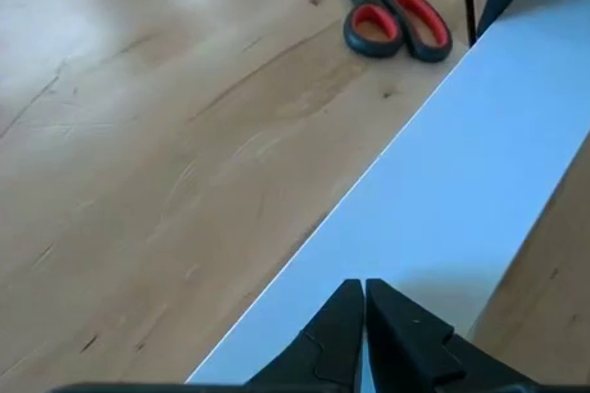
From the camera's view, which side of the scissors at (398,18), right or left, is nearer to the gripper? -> left
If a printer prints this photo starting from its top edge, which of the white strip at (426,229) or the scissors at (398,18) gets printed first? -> the scissors
